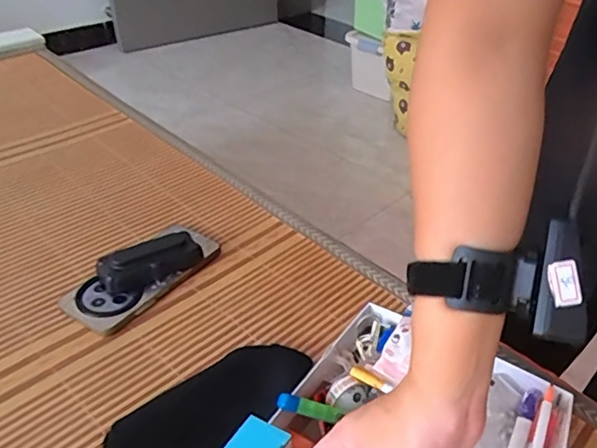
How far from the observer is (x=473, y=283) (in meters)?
0.287

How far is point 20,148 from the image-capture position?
3.115 feet

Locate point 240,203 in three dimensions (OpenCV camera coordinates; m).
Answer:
(-0.079, -0.029, 0.795)

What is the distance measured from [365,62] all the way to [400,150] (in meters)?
0.419

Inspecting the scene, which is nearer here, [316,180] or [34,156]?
[34,156]

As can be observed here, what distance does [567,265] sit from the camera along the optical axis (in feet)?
0.965

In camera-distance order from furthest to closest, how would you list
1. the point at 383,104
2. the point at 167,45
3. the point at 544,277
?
the point at 167,45 → the point at 383,104 → the point at 544,277

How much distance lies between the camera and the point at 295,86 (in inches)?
86.82

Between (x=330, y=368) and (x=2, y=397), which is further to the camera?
(x=2, y=397)

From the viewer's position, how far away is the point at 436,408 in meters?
0.297

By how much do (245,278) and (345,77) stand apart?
1.682m

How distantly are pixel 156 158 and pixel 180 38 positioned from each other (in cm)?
192.2

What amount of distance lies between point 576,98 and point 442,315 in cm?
20.4

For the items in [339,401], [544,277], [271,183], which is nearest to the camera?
[544,277]

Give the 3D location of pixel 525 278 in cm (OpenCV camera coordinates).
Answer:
(13.1, 3.2, 30.1)

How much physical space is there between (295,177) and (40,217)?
1.098 meters

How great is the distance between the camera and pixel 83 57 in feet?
8.738

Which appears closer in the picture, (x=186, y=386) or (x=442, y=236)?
(x=442, y=236)

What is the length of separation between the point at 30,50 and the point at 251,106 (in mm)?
933

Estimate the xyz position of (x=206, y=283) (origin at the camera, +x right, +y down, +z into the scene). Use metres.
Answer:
(-0.104, 0.070, 0.661)

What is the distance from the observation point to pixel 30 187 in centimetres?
85.6

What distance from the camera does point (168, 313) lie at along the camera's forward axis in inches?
24.51

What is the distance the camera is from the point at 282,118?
2.090 m
